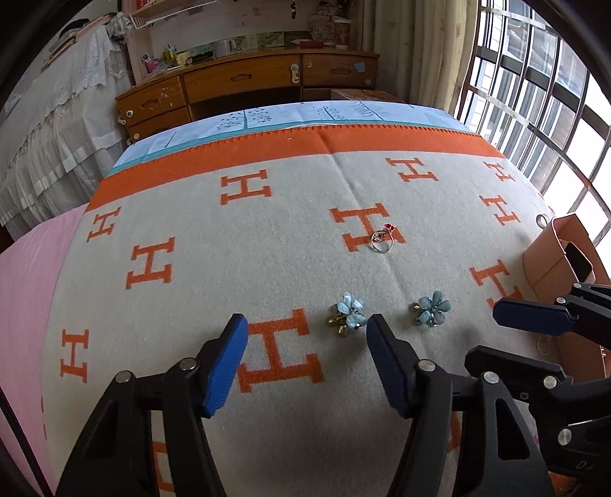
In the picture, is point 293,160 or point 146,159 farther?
point 146,159

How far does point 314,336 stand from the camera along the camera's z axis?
12.6cm

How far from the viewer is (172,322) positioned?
0.130m

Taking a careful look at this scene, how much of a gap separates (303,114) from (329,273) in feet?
0.930

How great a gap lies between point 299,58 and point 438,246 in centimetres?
96.5

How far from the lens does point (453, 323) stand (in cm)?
12.5

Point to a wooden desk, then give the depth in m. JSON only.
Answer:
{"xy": [244, 84], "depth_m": 0.748}

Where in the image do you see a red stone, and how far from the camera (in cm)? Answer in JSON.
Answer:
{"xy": [383, 239], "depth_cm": 16.4}

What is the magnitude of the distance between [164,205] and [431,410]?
9.67 inches

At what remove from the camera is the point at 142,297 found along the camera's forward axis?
0.140 m

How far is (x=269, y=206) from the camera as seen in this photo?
0.612 feet

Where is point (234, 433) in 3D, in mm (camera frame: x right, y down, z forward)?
(-36, 91, 94)

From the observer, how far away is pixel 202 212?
186mm

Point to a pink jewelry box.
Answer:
(550, 260)

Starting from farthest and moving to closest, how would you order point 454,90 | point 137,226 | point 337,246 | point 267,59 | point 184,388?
point 267,59
point 454,90
point 137,226
point 337,246
point 184,388

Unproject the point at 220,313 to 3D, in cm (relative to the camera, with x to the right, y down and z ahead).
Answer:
(-5.1, 3.3, 13.4)

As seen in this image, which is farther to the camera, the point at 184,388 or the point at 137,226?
the point at 137,226

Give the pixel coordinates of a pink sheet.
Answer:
[23,287]

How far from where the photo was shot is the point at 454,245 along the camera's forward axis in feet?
0.526

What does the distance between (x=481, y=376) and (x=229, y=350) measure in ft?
0.333

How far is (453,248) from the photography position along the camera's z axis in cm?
15.8
